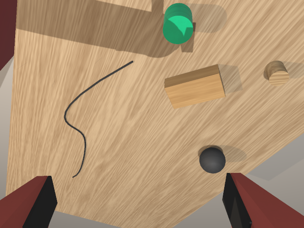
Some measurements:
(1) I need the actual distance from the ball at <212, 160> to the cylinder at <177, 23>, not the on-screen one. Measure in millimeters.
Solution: Roughly 308 mm.
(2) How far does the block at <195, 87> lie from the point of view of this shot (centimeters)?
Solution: Roughly 42.6 cm.
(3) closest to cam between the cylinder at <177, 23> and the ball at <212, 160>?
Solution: The cylinder.
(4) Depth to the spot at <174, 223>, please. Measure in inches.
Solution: Roughly 34.8 in.
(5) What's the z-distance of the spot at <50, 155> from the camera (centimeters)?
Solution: Roughly 65.1 cm.
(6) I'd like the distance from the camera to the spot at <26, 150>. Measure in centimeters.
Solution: Roughly 64.5 cm.
